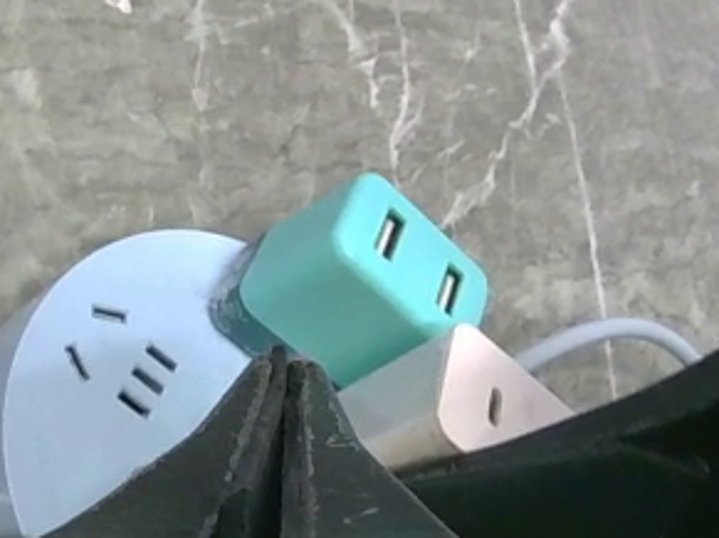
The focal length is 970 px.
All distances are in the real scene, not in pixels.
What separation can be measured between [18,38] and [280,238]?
9.7cm

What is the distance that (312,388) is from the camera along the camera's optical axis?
12.9 cm

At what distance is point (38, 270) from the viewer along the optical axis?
0.224m

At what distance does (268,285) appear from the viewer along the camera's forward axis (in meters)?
0.202

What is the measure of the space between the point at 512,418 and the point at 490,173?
0.193 meters

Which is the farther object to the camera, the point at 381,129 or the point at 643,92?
the point at 643,92

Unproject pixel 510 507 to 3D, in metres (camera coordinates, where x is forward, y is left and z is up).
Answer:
(0.162, -0.025, -0.040)

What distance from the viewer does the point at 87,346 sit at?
19.5 centimetres

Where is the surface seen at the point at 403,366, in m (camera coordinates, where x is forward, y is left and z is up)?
(0.187, -0.008, -0.019)

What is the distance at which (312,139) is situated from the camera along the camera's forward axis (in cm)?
30.4

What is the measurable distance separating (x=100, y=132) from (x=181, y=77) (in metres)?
0.037

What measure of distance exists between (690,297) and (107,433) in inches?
12.06

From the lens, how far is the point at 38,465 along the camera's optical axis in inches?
7.09

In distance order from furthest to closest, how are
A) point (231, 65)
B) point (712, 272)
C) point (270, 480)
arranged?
point (712, 272)
point (231, 65)
point (270, 480)

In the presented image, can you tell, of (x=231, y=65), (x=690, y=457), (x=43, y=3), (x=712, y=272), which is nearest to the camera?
(x=690, y=457)

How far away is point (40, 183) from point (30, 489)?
0.085 meters

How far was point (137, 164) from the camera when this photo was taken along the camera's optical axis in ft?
0.838

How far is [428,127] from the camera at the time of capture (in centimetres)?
34.9

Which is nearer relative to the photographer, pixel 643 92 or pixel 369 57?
pixel 369 57

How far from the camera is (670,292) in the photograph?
0.417 meters

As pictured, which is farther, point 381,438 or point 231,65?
point 231,65

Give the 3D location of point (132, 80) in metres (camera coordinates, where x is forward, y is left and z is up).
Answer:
(0.265, 0.063, 0.052)

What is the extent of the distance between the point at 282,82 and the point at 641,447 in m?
0.190
